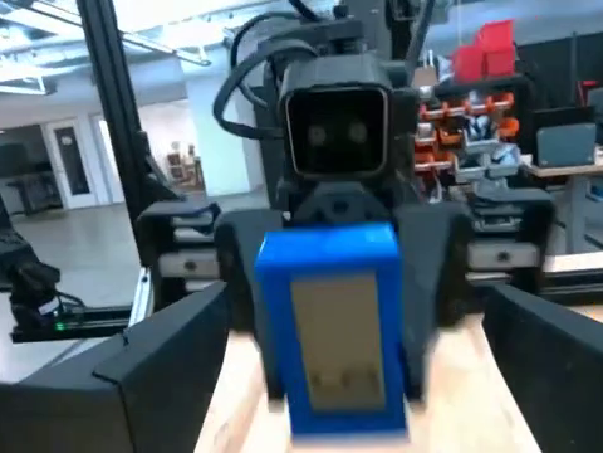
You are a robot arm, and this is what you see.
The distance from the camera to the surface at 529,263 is 16.8 centimeters.
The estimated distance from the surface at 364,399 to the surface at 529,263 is 11.0 centimeters.
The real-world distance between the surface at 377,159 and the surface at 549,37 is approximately 517.1 centimeters.
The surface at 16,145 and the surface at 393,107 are 574.4 centimeters apart.
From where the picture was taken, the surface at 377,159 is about 17.8 centimeters away.
